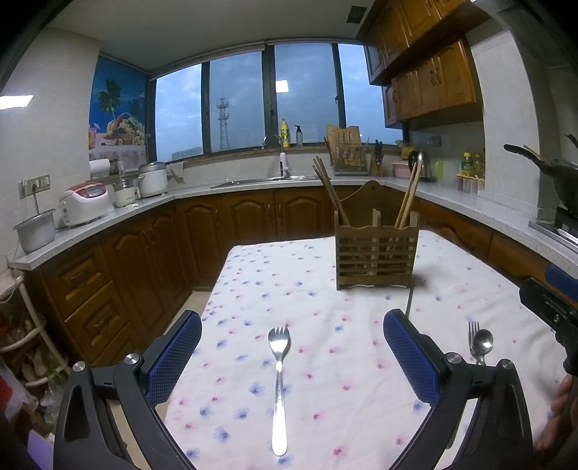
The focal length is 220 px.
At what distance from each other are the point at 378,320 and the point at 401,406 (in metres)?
0.150

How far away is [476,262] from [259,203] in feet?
4.058

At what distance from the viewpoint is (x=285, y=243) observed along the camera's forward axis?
0.633 m

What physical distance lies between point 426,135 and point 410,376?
212.9 centimetres

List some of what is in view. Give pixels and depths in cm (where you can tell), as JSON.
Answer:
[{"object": "sink", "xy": [260, 182], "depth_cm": 147.0}, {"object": "wooden slatted utensil holder", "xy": [376, 258], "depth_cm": 37.2}, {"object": "steel fork", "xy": [279, 383], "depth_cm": 22.1}, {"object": "table", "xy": [325, 282], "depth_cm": 42.6}, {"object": "wok", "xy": [556, 173]}]

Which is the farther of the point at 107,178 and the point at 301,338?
the point at 107,178

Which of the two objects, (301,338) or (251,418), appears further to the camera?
(301,338)

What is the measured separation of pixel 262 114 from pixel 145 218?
144.2 cm

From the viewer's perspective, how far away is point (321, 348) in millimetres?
269

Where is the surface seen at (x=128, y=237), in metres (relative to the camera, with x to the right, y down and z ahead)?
(-0.858, -0.049, 0.946)

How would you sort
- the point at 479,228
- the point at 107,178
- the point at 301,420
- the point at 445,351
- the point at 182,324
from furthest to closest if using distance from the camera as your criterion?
the point at 107,178
the point at 479,228
the point at 445,351
the point at 301,420
the point at 182,324

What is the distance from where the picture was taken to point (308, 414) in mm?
180

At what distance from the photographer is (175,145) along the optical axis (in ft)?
6.319

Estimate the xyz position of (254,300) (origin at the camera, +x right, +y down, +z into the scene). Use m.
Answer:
(-0.065, 0.094, 0.382)

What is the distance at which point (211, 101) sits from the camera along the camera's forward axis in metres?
1.787

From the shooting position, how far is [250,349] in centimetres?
27.5

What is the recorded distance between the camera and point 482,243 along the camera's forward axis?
0.507m

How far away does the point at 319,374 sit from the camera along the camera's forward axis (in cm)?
22.9
